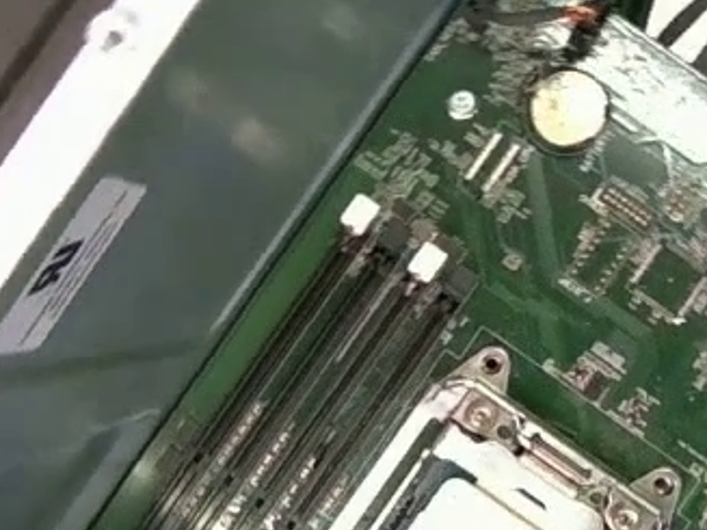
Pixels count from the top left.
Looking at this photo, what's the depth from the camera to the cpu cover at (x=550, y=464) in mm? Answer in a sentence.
The distance between the camera and the cpu cover at (x=550, y=464) comes out to 217mm.
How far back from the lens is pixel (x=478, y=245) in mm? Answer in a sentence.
From the viewpoint of this photo, pixel (x=478, y=245) is 228mm away.
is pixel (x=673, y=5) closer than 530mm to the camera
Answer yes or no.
yes
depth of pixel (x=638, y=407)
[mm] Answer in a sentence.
Pixel (x=638, y=407) lies at roughly 221mm from the camera.
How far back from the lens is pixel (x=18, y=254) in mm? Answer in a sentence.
The depth at pixel (x=18, y=254) is 85mm.
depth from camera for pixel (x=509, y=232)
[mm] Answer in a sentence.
The estimated depth of pixel (x=509, y=232) from the camera is 227mm.
